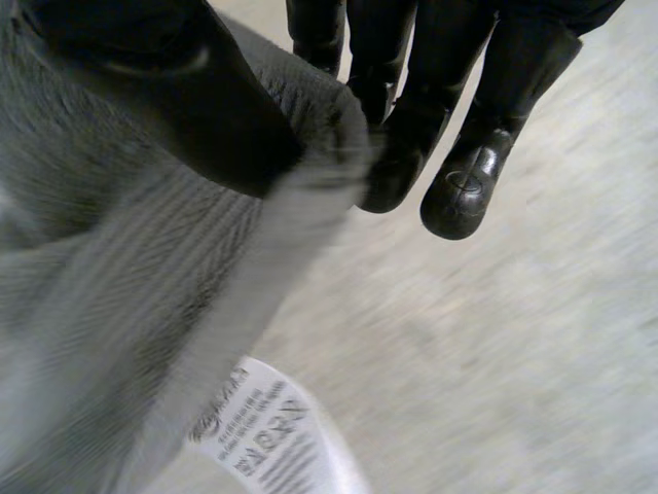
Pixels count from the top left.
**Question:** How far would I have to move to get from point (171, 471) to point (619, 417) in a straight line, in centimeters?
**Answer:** 56.9

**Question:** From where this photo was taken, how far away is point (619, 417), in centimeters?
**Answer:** 51.8

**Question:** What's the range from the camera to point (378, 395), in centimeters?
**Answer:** 51.9

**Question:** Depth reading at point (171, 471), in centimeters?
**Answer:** 48.5

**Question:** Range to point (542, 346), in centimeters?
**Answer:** 54.3

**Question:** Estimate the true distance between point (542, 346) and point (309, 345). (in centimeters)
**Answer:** 31.3

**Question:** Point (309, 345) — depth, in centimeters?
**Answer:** 53.6

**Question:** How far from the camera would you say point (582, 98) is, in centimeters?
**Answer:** 65.9

